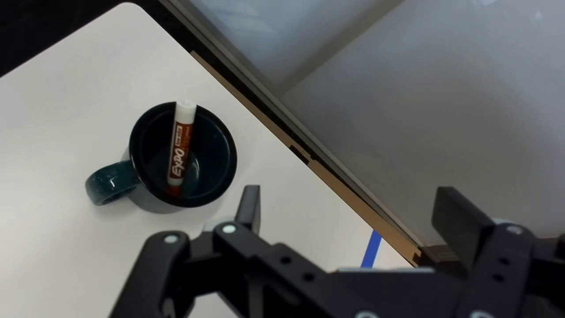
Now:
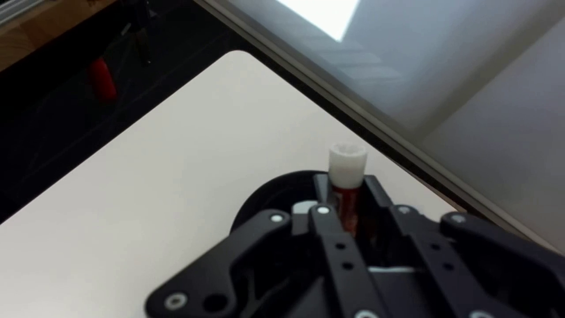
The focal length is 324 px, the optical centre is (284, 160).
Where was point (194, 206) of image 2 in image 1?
[95, 128]
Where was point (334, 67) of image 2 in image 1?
[212, 13]
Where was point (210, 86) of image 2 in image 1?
[105, 31]
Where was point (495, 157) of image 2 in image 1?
[333, 113]
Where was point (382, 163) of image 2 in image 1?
[239, 109]
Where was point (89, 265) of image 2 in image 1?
[8, 167]
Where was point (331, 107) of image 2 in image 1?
[207, 52]
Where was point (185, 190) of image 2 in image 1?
[87, 116]
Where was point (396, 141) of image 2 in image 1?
[262, 92]
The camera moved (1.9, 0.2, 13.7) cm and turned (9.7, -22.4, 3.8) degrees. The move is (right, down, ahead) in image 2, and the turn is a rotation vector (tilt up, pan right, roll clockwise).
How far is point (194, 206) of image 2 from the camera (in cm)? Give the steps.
Match in image 1: (95, 128)
Lens distortion: small
Without the rotation = (95, 128) rotated by (-9.7, 22.4, -3.8) degrees = (240, 191)
Parallax in x = 240 - 194 = 46 px
Pixels from centre = 240 - 284 = -44 px
Depth = (focal length * move right - pixels from centre * move ahead) / parallax = (324 * 1.9 - (-44) * 13.7) / 46 = (615.6 - (-602.8)) / 46 = 1218.4 / 46 = 26.5 cm
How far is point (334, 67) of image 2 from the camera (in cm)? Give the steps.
Match in image 1: (212, 13)
Lens distortion: small
Without the rotation = (212, 13) rotated by (-9.7, 22.4, -3.8) degrees = (334, 77)
Parallax in y = 77 - 67 = 10 px
Pixels from centre = 77 - 160 = -83 px
Depth = (focal length * move down - pixels from centre * move ahead) / parallax = (324 * 0.2 - (-83) * 13.7) / 10 = (64.8 - (-1137.1)) / 10 = 1201.9 / 10 = 120.2 cm
